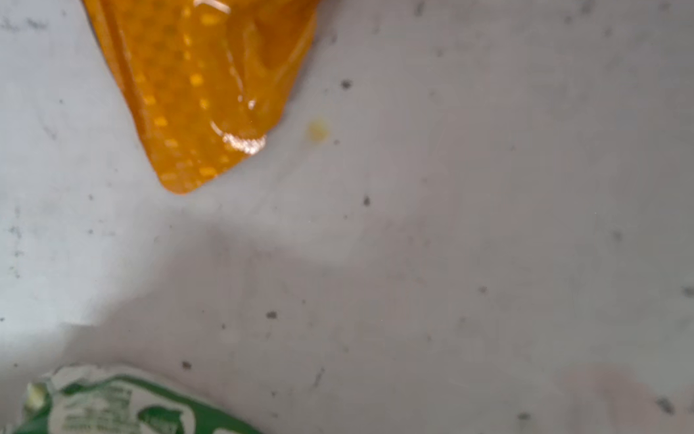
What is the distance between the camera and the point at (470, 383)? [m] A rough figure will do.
Approximately 0.10 meters.
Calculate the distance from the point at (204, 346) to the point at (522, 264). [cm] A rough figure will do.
I'd say 7 centimeters.
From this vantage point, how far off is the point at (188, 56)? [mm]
Estimated at 76 millimeters.
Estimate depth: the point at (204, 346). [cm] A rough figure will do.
Roughly 9 centimeters.
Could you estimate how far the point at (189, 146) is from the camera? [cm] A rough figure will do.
8 centimeters or so.
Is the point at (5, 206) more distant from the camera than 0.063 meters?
Yes.
